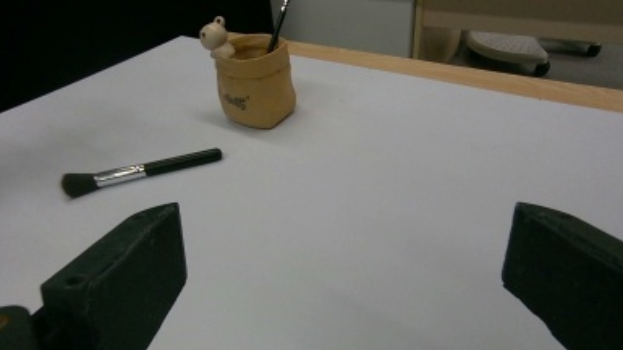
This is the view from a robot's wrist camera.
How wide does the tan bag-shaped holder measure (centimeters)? Probably around 7.4 centimeters.
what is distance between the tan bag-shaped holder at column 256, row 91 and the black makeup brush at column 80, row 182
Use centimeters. roughly 18.5 centimeters
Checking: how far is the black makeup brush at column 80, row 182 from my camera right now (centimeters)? Maybe 32.2 centimeters.
